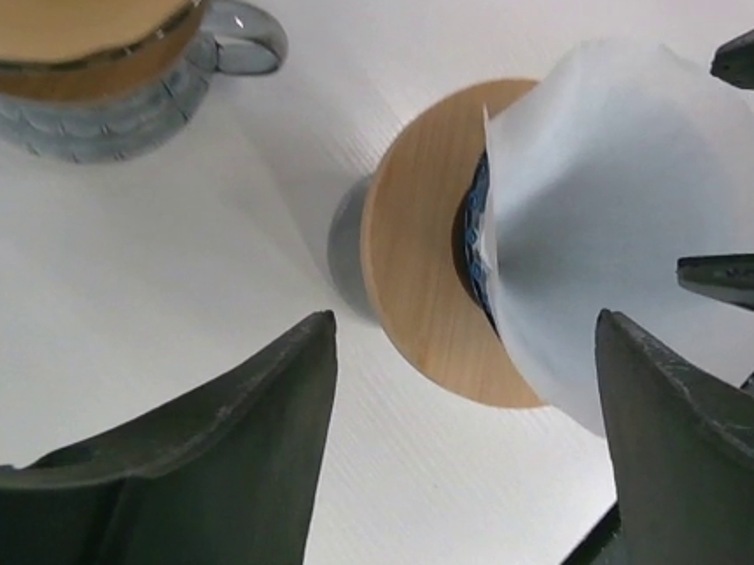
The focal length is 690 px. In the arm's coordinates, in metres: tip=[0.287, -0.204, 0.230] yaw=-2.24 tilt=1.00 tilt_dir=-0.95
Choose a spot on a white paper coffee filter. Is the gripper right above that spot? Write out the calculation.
White paper coffee filter: at (632, 165)
Where the gripper would land: (364, 313)
Error right in the image ≈ 0.072 m
Error up in the image ≈ 0.046 m
Image right, in the arm's axes = (cos(yaw), sin(yaw)) = (cos(-2.24), sin(-2.24)) = (-0.620, -0.784)
Image up, in the arm's axes = (-sin(yaw), cos(yaw)) = (0.784, -0.620)
Move = error right × image right + error up × image up = 0.072 × (-0.620, -0.784) + 0.046 × (0.784, -0.620) = (-0.009, -0.085) m
Goal = tip + move = (0.287, -0.204) + (-0.009, -0.085) = (0.278, -0.289) m
Length of the move = √((-0.009)² + (-0.085)²) = 0.085 m
Lined up (within 0.02 m)? 0.085 ≥ 0.02, so no
